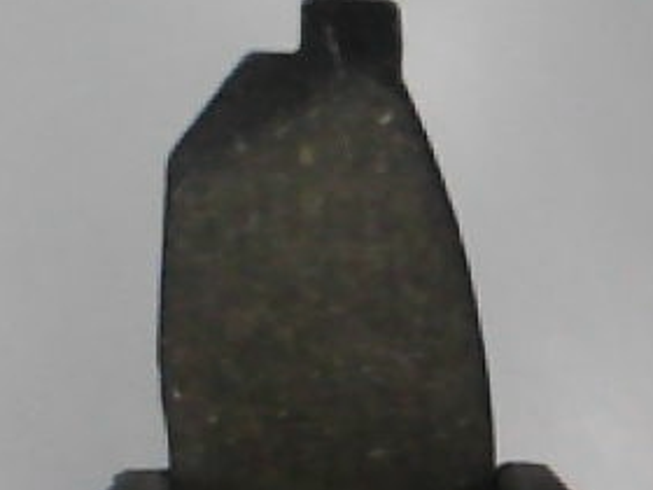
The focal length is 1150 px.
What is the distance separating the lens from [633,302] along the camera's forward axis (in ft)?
4.20

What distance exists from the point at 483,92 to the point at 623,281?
1.057ft

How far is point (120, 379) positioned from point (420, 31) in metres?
0.63

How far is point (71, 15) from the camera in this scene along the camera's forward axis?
1.56 metres

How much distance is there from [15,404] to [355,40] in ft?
3.76

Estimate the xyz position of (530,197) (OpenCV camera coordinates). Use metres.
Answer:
(0.242, -0.057, 1.369)

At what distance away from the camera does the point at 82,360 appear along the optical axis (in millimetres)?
1237

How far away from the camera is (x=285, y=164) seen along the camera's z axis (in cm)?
12.3

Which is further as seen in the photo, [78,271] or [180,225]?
[78,271]

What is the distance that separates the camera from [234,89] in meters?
0.12

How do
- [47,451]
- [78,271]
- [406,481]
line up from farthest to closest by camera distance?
[78,271]
[47,451]
[406,481]

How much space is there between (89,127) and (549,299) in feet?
1.97

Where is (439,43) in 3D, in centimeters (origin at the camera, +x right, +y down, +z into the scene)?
(14.8, -26.6, 152.1)

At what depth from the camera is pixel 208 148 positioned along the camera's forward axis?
124mm

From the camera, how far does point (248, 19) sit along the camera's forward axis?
154.6 cm

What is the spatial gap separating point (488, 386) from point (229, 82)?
4.3cm

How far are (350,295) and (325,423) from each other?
14 mm

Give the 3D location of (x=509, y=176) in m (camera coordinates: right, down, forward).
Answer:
(0.220, -0.083, 1.389)

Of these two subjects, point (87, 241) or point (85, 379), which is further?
point (87, 241)

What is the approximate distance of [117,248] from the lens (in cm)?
132.4

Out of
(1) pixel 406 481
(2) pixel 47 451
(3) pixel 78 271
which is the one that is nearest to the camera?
(1) pixel 406 481

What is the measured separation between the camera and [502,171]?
54.87 inches

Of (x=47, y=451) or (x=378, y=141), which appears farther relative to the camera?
(x=47, y=451)
